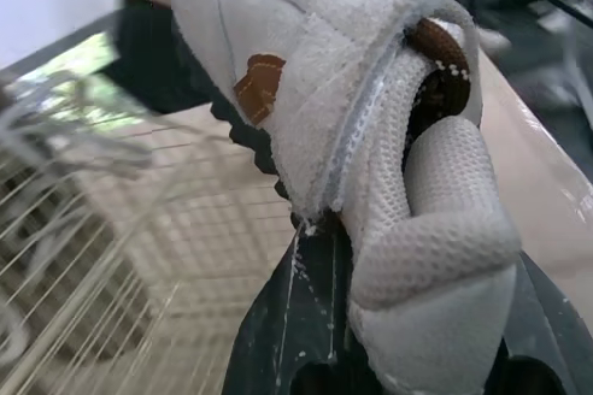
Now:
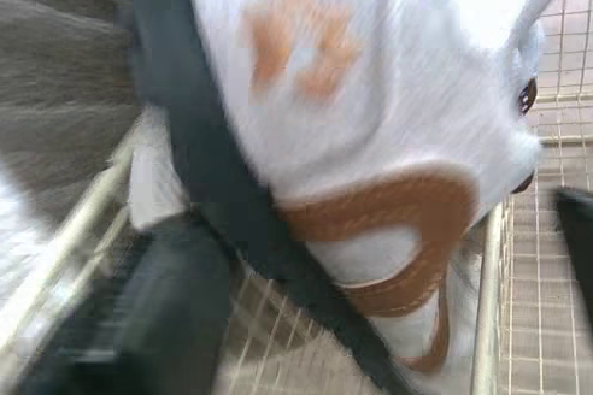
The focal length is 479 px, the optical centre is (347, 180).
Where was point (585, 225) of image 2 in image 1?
on the gripper
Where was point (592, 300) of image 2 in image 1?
on the gripper
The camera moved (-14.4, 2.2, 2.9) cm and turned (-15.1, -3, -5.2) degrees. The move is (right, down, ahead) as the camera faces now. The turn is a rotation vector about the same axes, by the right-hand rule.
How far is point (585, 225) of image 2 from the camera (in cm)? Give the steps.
Match in image 1: it moves with the camera, so can't triangulate
Depth by eye ≈ 8.7 cm
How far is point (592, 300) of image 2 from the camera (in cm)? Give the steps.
Match in image 1: it moves with the camera, so can't triangulate
Depth by eye ≈ 8.5 cm
